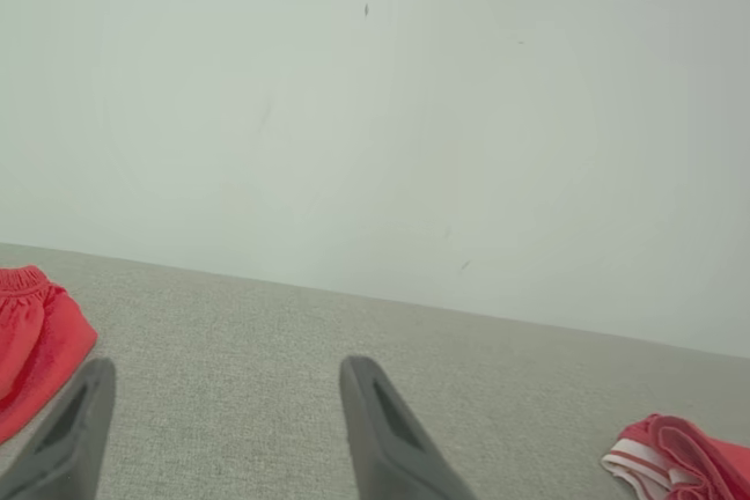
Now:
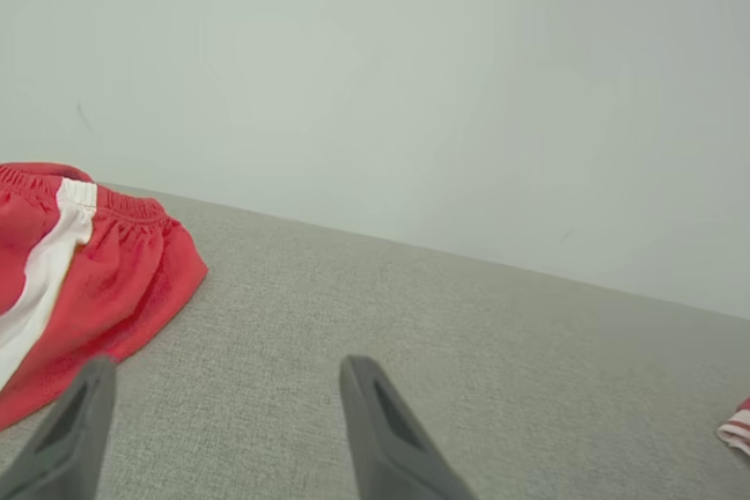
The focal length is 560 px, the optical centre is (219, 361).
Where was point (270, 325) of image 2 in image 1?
[160, 392]
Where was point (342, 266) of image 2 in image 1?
[237, 320]
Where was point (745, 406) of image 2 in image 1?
[624, 435]
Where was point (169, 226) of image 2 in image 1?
[52, 294]
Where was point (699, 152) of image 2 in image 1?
[567, 186]
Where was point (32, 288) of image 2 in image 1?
out of view
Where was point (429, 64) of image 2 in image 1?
[314, 114]
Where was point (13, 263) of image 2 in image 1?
out of view
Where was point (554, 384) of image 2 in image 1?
[445, 428]
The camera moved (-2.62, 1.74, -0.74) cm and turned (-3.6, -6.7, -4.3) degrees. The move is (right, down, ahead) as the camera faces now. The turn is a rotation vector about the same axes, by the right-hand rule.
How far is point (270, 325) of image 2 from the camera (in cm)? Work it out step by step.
Match in image 1: (160, 392)
Lens distortion: small
Without the rotation = (160, 392) rotated by (3.6, 6.7, 4.3) degrees = (225, 355)
Disparity in x = 225 − 270 = -45 px
Pixels from centre = 225 − 219 = 6 px
Depth = (focal length × move right − pixels from centre × move ahead) / disparity = (560 × (-2.62) − 6 × (-0.74)) / (-45) = (-1467.2 − (-4.44)) / (-45) = -1462.76 / (-45) = 32.5 cm
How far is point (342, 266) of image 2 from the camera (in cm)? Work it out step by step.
Match in image 1: (237, 320)
Lens distortion: small
Without the rotation = (237, 320) rotated by (3.6, 6.7, 4.3) degrees = (308, 288)
Disparity in x = 308 − 342 = -34 px
Pixels from centre = 308 − 219 = 89 px
Depth = (focal length × move right − pixels from centre × move ahead) / disparity = (560 × (-2.62) − 89 × (-0.74)) / (-34) = (-1467.2 − (-65.86)) / (-34) = -1401.34 / (-34) = 41.2 cm
